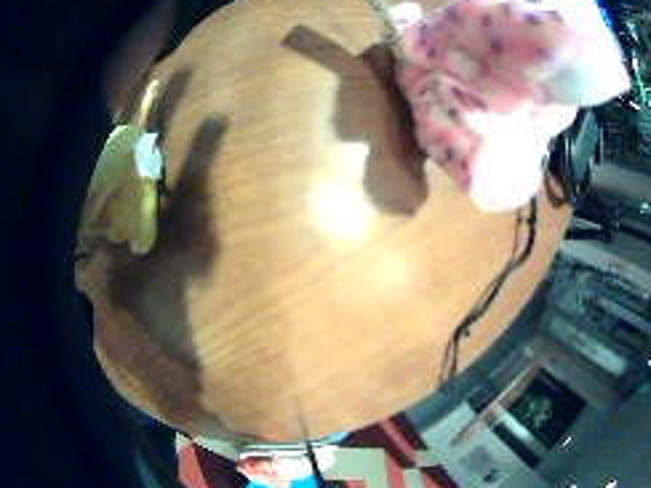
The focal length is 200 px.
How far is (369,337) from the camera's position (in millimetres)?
146

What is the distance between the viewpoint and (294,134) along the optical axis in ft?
0.31

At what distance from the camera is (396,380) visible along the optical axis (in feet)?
0.57

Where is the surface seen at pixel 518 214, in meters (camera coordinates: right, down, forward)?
(0.196, -0.033, 0.145)

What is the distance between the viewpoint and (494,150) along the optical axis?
53 mm

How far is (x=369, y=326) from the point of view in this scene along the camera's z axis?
0.468ft

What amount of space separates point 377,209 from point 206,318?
125mm

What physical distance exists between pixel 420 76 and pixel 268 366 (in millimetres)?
199

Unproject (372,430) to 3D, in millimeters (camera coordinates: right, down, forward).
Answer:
(299, 1592, 1263)

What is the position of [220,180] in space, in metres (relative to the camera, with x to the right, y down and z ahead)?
(-0.054, -0.031, 0.095)

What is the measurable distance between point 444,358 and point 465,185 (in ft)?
0.70

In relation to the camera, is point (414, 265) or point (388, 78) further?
point (414, 265)

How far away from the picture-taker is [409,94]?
79mm

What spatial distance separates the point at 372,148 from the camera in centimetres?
10.5

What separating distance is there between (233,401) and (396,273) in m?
0.17

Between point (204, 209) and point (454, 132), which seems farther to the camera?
point (204, 209)

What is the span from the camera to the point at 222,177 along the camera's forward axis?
9.5 cm

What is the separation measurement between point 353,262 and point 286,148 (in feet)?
0.25

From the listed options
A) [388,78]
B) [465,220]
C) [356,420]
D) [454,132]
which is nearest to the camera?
[454,132]

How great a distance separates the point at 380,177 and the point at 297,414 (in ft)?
0.71

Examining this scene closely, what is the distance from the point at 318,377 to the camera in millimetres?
148

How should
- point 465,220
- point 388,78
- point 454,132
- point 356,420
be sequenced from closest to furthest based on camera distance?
point 454,132
point 388,78
point 465,220
point 356,420

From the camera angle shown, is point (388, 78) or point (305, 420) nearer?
point (388, 78)
